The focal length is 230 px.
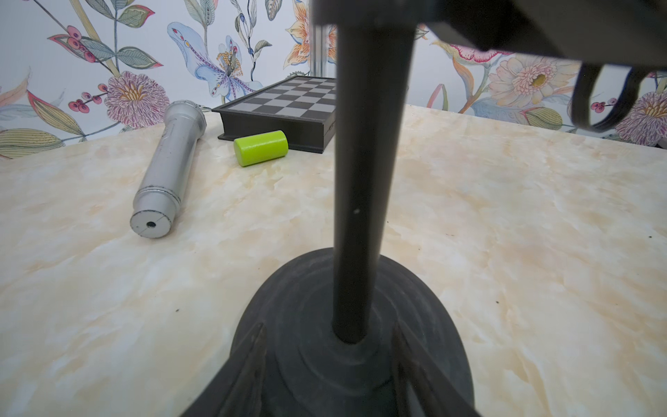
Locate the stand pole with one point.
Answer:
(368, 145)

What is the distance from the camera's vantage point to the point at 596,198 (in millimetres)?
244

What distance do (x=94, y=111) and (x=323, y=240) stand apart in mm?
412

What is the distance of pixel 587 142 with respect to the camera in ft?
1.24

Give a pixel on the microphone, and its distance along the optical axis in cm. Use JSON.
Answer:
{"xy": [169, 155], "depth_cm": 22.3}

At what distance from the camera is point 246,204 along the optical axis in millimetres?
218

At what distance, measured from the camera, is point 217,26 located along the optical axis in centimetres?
45.4

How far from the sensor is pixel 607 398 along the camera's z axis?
109mm

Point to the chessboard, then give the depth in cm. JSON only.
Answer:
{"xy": [289, 104], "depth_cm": 35.5}

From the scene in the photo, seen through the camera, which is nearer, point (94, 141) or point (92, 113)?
point (94, 141)

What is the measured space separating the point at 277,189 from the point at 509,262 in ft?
0.67

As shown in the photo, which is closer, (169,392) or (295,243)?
(169,392)

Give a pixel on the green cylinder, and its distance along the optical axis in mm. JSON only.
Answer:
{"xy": [261, 147], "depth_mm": 269}

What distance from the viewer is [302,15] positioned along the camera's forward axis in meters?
0.62

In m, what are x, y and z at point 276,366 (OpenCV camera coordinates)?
(-0.020, 0.056, 0.086)

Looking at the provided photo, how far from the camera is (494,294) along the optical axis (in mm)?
151

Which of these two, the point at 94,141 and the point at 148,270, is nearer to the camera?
the point at 148,270

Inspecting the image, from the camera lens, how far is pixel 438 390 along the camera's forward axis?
6.2 cm

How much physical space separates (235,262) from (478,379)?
0.15 meters

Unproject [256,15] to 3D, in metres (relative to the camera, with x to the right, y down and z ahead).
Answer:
(-0.162, -0.386, 0.512)

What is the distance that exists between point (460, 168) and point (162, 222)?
1.031ft
